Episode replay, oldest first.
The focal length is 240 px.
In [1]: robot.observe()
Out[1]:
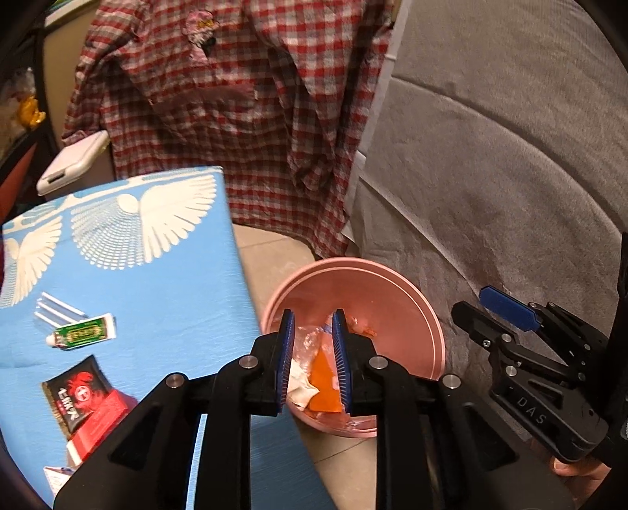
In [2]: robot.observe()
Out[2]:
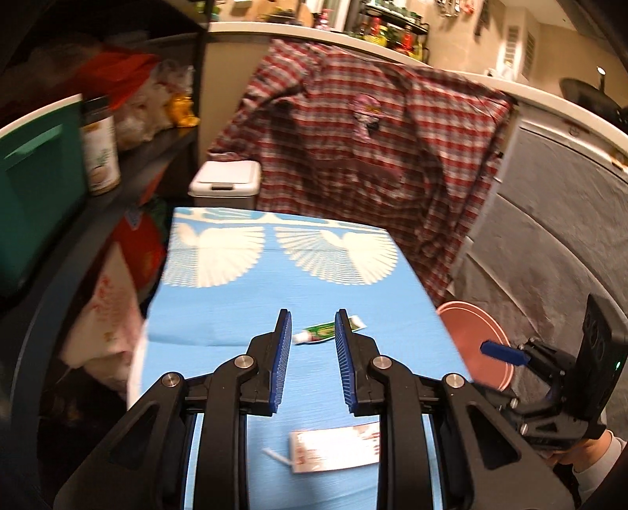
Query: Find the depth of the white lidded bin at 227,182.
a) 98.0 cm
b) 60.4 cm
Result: b
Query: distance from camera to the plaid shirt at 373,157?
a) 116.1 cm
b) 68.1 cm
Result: b
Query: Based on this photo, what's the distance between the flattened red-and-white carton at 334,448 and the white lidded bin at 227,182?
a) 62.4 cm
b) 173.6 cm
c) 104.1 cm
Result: a
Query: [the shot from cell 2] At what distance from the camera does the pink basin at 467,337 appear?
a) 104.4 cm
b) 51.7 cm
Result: b
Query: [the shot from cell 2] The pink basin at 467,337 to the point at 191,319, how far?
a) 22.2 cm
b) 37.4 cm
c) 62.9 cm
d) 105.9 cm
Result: c
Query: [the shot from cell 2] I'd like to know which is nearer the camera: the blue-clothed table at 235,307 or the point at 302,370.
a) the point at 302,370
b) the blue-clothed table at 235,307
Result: a
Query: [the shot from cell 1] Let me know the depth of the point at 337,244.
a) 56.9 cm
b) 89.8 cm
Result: a
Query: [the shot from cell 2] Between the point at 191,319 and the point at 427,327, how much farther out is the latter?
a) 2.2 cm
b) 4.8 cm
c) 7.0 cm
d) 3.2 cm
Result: c
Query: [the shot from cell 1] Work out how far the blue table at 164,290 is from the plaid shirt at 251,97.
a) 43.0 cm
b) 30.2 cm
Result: a
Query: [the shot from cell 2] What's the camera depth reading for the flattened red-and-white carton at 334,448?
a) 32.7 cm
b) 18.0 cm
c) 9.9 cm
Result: b
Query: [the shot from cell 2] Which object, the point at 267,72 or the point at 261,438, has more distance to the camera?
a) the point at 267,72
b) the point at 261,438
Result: a
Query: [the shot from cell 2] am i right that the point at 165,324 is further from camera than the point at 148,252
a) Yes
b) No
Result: b
